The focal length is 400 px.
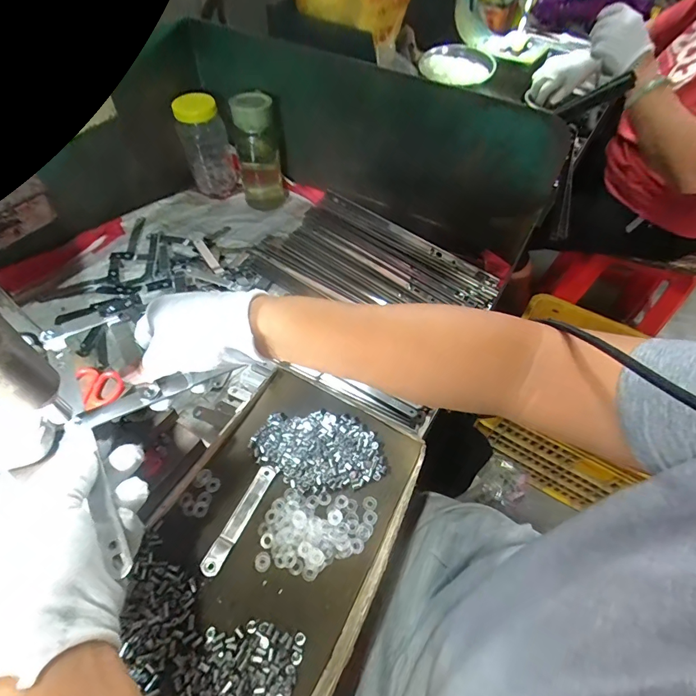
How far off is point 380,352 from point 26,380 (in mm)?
224

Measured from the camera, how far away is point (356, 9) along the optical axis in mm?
714

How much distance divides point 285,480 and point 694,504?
29.8 cm

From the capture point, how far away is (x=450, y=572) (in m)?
0.448

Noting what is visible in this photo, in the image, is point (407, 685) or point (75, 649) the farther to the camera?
point (407, 685)

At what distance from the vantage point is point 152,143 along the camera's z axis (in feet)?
2.526

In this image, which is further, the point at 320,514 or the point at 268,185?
the point at 268,185

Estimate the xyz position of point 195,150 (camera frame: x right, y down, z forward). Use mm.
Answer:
(-267, -346, 697)

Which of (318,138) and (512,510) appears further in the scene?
(512,510)

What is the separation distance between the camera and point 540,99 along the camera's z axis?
92.0 centimetres

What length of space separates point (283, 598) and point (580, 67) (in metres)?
1.105

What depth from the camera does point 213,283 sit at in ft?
1.935

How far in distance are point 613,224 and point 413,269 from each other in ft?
2.303

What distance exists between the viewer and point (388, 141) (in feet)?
2.021

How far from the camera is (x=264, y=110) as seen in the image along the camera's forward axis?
2.018ft

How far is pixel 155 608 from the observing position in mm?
309

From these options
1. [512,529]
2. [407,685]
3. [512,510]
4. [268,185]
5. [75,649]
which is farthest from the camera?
[512,510]

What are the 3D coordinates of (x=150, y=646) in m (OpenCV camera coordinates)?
(-0.146, 0.221, 0.294)

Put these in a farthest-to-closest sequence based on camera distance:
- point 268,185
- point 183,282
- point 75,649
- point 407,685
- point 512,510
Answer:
point 512,510
point 268,185
point 183,282
point 407,685
point 75,649

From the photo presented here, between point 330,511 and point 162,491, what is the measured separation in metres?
0.151

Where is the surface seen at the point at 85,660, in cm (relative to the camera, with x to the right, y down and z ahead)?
(-13.2, 15.7, 20.0)

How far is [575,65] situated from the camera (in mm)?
856

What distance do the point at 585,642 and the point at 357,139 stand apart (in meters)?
0.659
